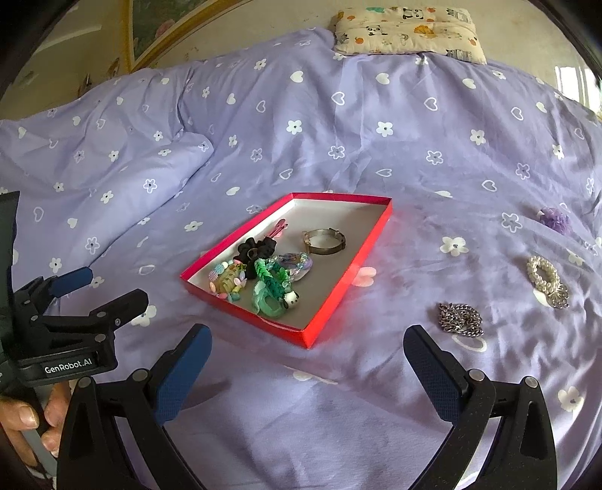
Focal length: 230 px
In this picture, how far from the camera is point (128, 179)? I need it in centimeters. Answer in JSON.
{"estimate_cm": 49.4}
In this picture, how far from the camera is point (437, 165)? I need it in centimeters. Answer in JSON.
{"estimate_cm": 44.0}
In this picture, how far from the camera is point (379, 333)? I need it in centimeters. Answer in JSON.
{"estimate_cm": 19.0}
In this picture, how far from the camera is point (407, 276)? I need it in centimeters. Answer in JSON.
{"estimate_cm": 24.5}
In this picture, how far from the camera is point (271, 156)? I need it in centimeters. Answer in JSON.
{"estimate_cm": 59.3}
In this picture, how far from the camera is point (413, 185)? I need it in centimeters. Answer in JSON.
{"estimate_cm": 40.5}
